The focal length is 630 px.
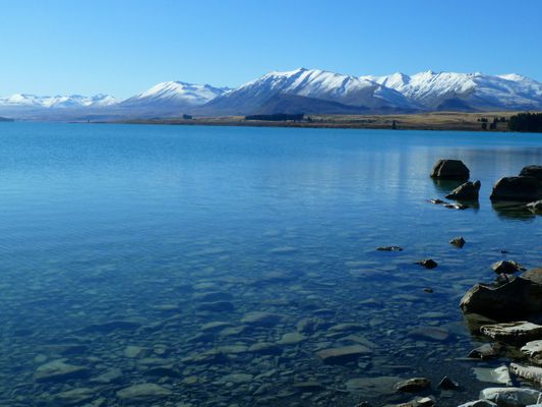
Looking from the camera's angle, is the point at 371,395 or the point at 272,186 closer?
the point at 371,395

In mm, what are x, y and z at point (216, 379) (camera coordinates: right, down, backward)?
(-1034, 3304, -11885)

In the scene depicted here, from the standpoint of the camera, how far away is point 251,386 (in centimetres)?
1165

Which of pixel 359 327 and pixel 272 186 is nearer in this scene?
pixel 359 327

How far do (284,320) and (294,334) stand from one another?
900mm

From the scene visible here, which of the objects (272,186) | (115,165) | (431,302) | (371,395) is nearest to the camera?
(371,395)

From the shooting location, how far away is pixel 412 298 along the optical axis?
1693cm

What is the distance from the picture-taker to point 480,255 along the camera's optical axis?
73.8 feet

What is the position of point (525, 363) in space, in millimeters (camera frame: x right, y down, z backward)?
(5153, 3246, -12776)

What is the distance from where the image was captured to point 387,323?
15.0 meters

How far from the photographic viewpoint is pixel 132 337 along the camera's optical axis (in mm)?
13750

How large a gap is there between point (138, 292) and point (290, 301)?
4092 millimetres

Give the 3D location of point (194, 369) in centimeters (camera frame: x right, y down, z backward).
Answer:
(-148, 322, -1224)

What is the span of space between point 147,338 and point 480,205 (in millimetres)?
27978

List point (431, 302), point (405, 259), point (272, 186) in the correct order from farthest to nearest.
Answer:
point (272, 186) > point (405, 259) > point (431, 302)

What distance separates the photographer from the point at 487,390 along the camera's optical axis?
1066cm

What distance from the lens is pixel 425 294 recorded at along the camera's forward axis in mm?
17333

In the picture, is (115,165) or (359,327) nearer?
(359,327)

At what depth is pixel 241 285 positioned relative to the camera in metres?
17.9

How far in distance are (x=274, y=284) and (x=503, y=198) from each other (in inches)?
1009

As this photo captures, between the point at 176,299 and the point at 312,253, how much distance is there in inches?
269

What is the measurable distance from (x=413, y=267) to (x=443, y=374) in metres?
8.34

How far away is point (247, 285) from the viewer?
17.9 meters
